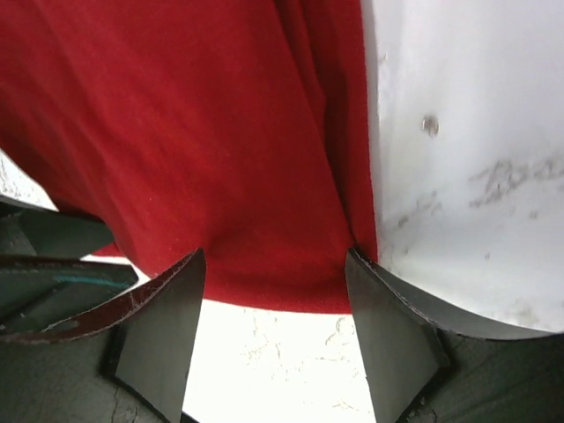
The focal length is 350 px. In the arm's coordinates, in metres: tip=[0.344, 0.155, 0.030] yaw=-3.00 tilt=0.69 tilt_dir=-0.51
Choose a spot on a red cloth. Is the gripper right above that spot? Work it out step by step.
Red cloth: at (195, 123)
Going straight down, the gripper lands at: (290, 247)
Gap right in the image ≈ -0.046 m
Gap up in the image ≈ 0.052 m
Image right, in the arm's axes = (cos(yaw), sin(yaw)) = (cos(-3.00), sin(-3.00)) = (-0.990, -0.141)
Image up, in the arm's axes = (-sin(yaw), cos(yaw)) = (0.141, -0.990)
Move = gap right × image right + gap up × image up = -0.046 × (-0.990, -0.141) + 0.052 × (0.141, -0.990) = (0.053, -0.045) m
Goal = tip + move = (0.344, 0.155) + (0.053, -0.045) = (0.397, 0.110) m
Length of the move = √(0.053² + (-0.045)²) = 0.070 m
Lined up (within 0.02 m)? 0.070 ≥ 0.02, so no
